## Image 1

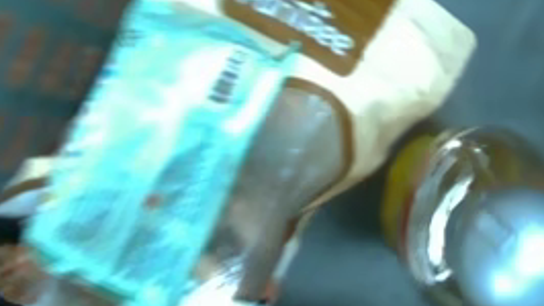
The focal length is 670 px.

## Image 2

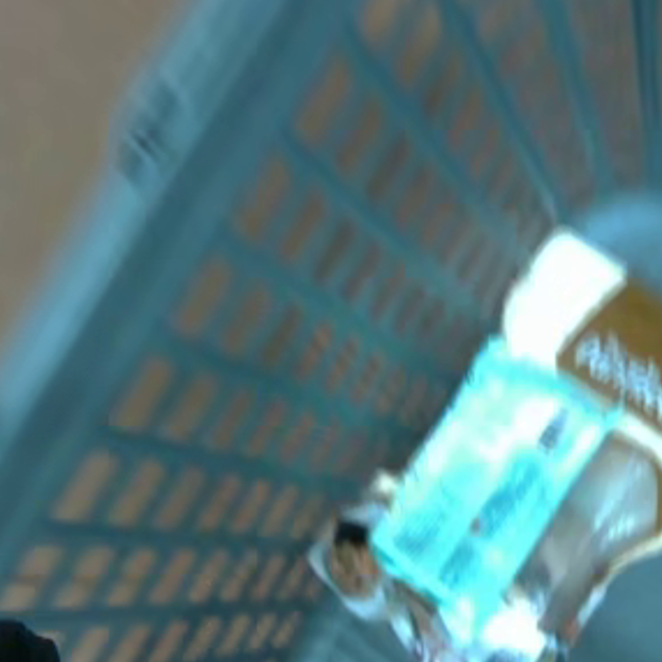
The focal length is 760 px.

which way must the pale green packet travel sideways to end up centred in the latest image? left
